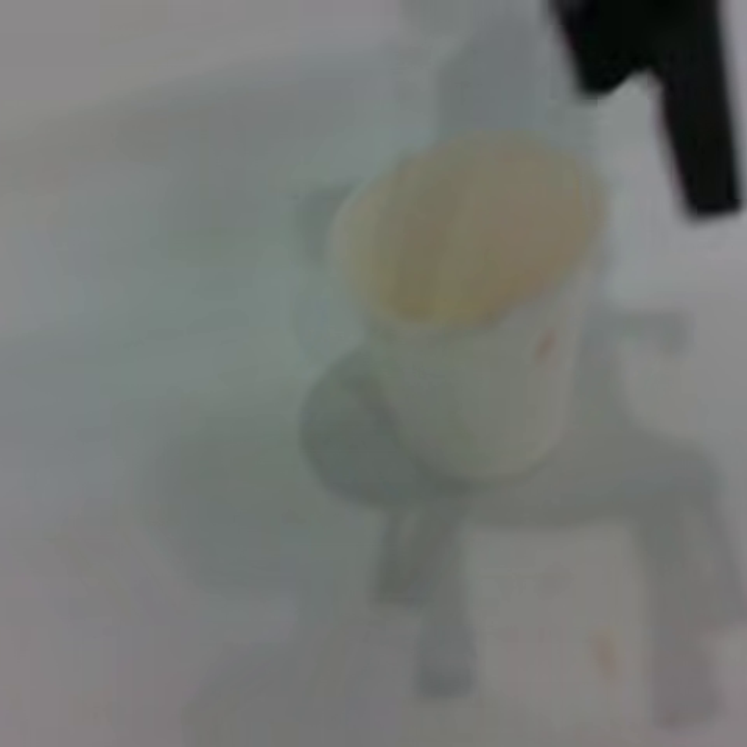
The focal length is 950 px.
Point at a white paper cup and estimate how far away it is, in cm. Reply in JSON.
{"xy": [476, 388], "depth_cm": 24.7}
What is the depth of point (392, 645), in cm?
26.1
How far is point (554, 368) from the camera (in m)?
0.252
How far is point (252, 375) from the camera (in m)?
0.337
